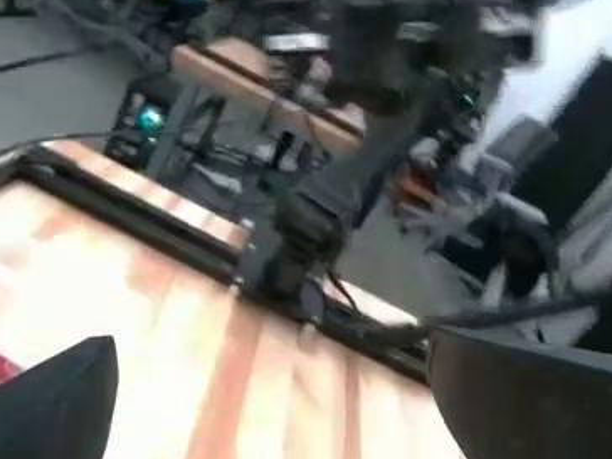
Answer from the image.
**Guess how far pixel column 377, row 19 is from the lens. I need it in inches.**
about 16.9 inches

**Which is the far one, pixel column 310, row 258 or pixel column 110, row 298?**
pixel column 310, row 258

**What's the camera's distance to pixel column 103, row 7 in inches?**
about 161.4 inches

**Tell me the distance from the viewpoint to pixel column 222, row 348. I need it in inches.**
about 23.2 inches

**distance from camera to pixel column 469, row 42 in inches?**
about 17.2 inches

